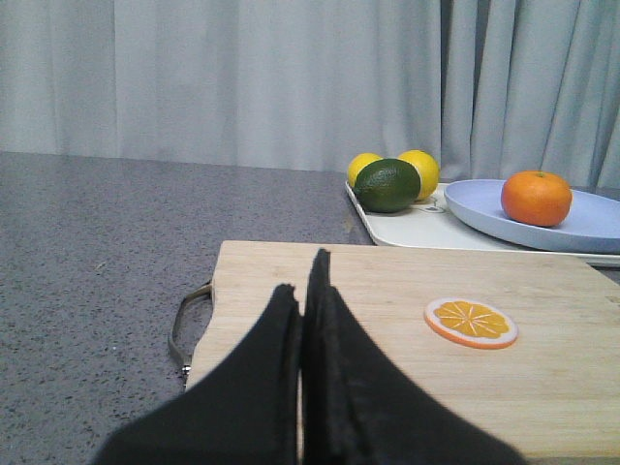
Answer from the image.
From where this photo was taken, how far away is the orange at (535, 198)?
Approximately 21.1 in.
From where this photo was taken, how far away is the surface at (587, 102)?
Approximately 32.0 in.
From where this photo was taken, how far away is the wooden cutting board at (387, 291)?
Approximately 13.7 in.
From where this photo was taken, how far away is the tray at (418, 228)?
Approximately 21.1 in.
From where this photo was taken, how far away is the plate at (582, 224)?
Approximately 23.3 in.
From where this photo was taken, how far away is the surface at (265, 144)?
Approximately 30.3 in.
